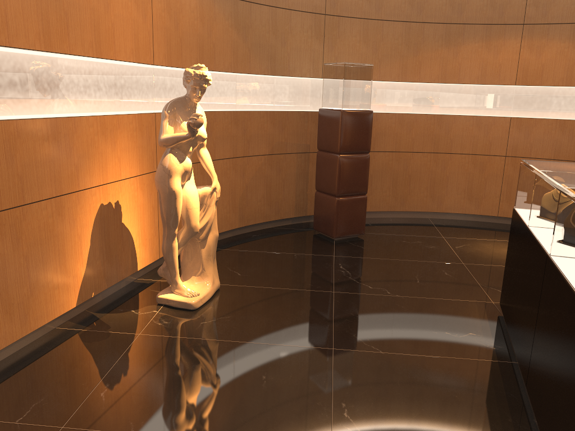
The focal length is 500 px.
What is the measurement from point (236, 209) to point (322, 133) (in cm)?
132

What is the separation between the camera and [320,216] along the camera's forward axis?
234 inches

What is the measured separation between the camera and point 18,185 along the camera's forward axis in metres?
2.99

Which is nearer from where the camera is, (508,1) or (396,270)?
(396,270)

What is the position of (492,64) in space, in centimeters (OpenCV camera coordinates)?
(266, -196, 646)

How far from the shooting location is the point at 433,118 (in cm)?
669

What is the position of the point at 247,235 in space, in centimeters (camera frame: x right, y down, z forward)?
(-47, 24, 592)

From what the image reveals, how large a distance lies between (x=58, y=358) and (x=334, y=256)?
2.93m

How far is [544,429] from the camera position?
7.84 ft

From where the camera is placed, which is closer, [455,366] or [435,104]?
[455,366]

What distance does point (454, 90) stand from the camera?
21.6 feet

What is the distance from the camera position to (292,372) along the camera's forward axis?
9.92ft

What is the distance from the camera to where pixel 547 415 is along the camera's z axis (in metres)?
2.36

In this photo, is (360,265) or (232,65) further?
(232,65)

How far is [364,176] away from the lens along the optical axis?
577cm

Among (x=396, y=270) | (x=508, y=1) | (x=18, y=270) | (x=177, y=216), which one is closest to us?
(x=18, y=270)

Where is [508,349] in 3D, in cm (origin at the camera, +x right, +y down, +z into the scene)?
(151, 91, 340)

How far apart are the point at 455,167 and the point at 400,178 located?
0.76 m

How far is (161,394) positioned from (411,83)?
17.2 ft

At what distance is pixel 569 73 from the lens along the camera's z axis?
6.19m

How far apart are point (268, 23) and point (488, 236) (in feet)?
12.1

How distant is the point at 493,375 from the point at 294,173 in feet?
12.3

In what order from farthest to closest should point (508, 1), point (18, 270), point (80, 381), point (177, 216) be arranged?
1. point (508, 1)
2. point (177, 216)
3. point (18, 270)
4. point (80, 381)
